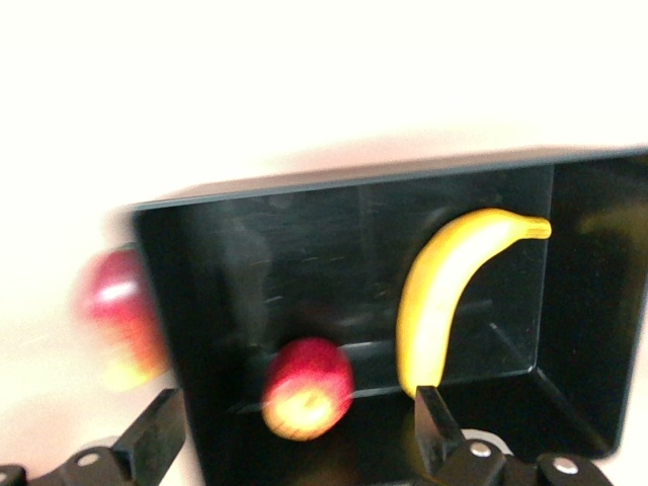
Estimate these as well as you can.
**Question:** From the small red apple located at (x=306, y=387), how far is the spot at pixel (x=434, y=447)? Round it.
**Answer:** 8 inches.

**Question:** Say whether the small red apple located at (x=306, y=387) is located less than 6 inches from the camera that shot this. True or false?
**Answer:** False.

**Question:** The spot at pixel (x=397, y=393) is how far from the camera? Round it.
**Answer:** 15 inches.

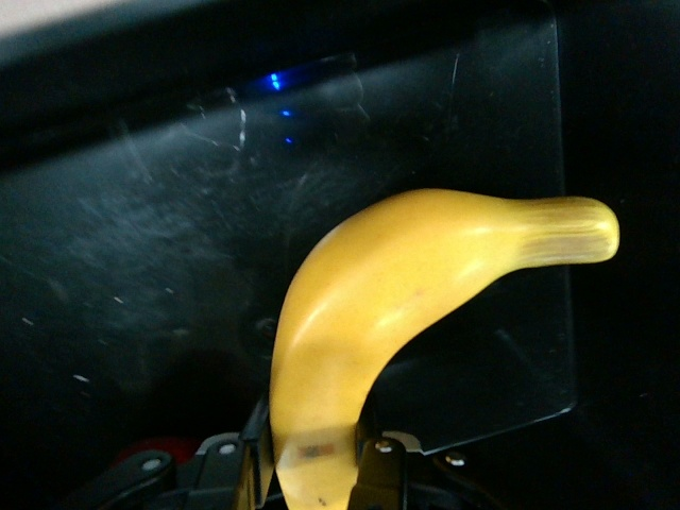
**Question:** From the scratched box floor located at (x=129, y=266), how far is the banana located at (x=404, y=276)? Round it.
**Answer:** 5 inches.

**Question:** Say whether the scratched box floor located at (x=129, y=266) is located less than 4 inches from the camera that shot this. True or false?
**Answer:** False.

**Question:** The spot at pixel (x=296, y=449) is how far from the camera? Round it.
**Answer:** 5 inches.

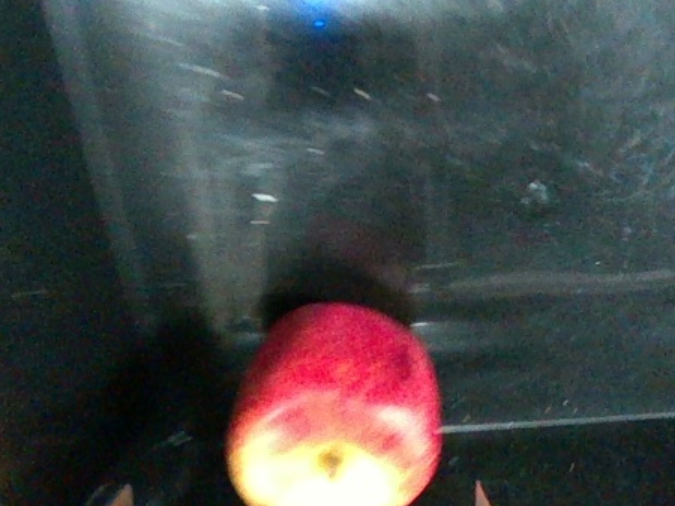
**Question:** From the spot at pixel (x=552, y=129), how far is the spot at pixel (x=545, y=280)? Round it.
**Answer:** 2 inches.

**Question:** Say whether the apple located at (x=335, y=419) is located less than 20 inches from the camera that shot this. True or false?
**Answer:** True.

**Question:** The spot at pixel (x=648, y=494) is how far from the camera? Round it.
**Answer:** 9 inches.

